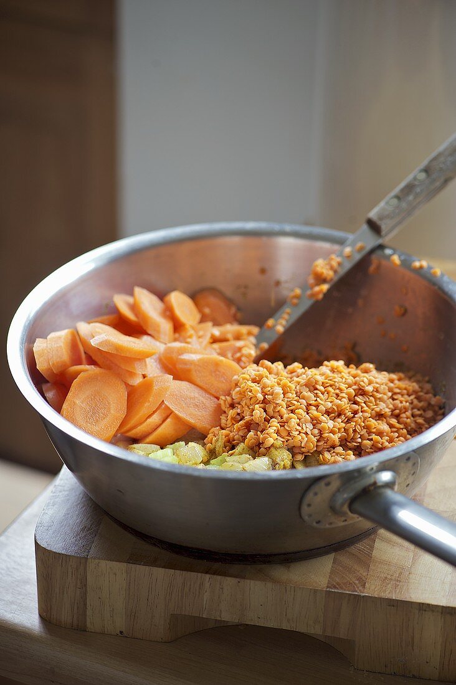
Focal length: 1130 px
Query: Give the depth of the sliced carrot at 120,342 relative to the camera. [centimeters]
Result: 62.4 cm
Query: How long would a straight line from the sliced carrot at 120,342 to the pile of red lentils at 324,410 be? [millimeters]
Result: 121 mm
